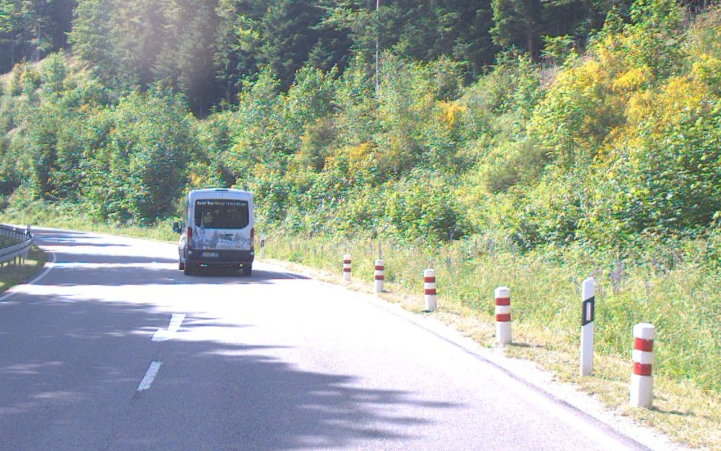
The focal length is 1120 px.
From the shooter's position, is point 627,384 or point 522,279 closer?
point 627,384

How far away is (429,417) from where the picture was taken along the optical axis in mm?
9249

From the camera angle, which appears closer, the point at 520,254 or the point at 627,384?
the point at 627,384

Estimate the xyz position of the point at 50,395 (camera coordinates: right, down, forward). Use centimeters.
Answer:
(-286, 149, 1026)

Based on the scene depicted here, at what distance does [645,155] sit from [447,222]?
13.5 metres

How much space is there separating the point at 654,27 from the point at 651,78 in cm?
940

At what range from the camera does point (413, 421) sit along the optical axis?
9.16m

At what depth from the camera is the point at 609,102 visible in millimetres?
41555

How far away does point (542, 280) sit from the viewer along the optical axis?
20.7m

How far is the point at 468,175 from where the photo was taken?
162 ft

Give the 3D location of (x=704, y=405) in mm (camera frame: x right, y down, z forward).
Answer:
(3223, 1608, 10556)

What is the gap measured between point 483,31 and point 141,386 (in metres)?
64.0

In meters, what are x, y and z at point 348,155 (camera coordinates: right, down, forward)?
(-0.62, -3.46, 57.75)

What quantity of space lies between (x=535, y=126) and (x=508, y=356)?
33704 mm

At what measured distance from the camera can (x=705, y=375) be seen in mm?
12487

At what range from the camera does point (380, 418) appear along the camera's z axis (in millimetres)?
9148

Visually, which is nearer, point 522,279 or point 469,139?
point 522,279

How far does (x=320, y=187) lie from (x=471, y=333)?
3984 cm

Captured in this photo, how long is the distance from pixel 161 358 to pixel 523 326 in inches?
256

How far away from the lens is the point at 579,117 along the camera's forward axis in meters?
39.9

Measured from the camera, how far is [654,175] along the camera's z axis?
73.1ft

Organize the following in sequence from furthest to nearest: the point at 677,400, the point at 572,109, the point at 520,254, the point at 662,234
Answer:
the point at 572,109 > the point at 520,254 > the point at 662,234 > the point at 677,400

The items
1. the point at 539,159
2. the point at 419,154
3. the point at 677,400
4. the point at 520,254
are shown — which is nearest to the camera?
the point at 677,400
